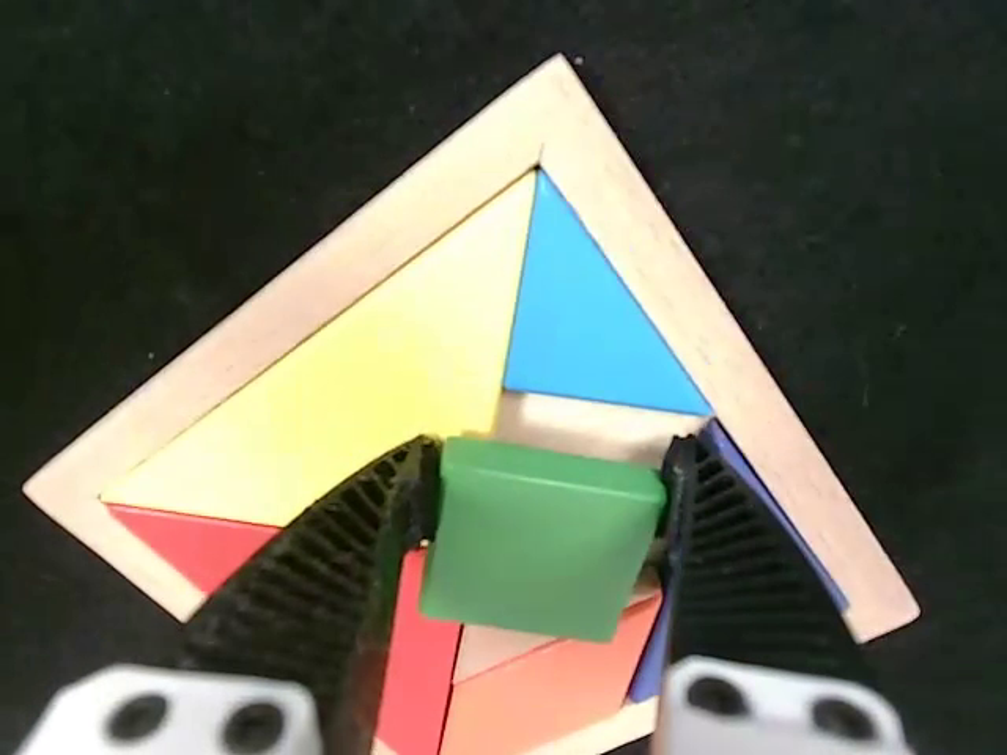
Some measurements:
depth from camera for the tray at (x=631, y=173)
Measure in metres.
about 0.110 metres
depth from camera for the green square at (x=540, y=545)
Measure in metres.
about 0.124 metres
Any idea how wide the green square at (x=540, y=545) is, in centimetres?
about 3.7 centimetres
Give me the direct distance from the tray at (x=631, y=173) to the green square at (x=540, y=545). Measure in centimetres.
about 6.4 centimetres
